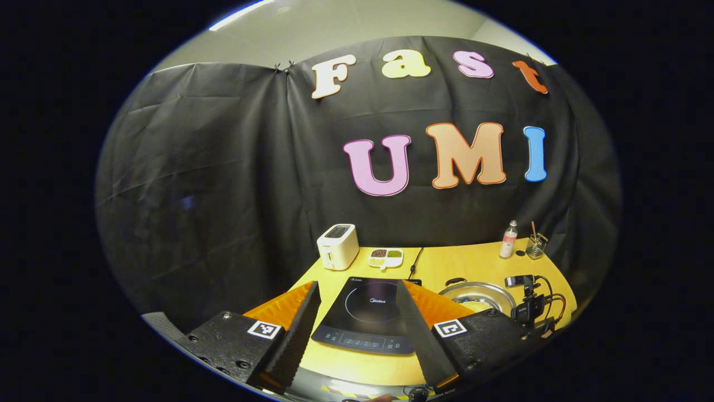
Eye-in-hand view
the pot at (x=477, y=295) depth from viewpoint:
37.8 centimeters.
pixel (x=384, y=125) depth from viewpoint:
67.5 centimeters.
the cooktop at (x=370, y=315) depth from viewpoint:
40.3 centimeters.
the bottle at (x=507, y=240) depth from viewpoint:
51.9 centimeters.
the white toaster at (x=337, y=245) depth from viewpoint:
66.0 centimeters.
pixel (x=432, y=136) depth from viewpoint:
62.8 centimeters.
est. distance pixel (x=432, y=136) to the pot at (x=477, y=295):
67.2 centimeters.
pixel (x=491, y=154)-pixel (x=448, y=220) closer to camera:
Pixel (x=491, y=154).
